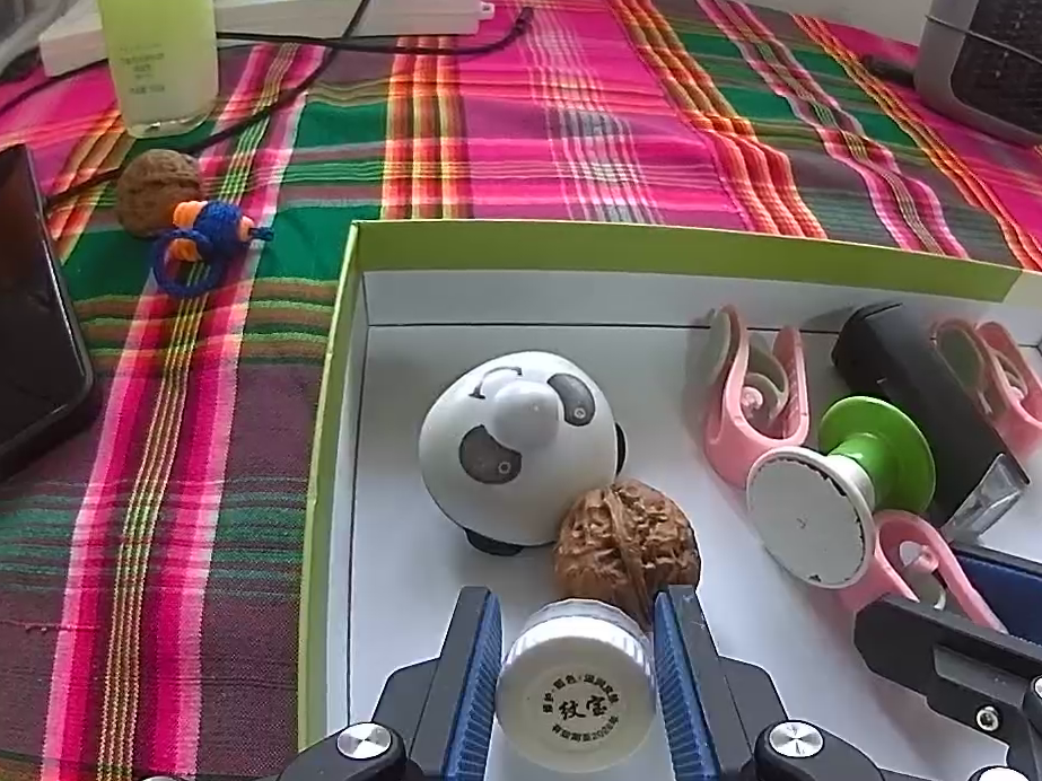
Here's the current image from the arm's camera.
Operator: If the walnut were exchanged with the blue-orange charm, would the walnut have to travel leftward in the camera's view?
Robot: yes
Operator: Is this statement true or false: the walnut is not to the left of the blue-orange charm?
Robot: true
